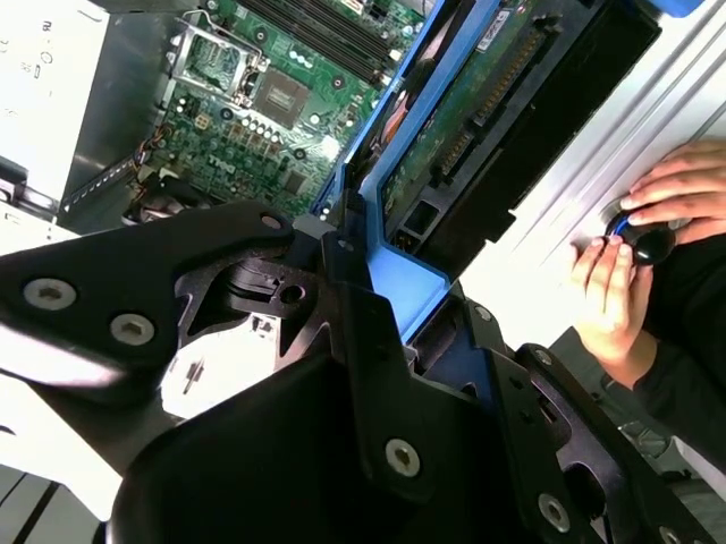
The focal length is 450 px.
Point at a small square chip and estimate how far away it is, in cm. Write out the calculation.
Pixel: (280, 101)
Endpoints: (260, 88), (302, 109)
Size in the image = sqrt((302 - 260)^2 + (109 - 88)^2) = 47 px
Real size ≈ 4.1 cm
Depth = focal length * real size / size in the image = 450 * 4.1 / 47 = 39.3 cm
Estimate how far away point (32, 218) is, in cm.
29.2
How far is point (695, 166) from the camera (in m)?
0.426
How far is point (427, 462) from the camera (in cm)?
6.7
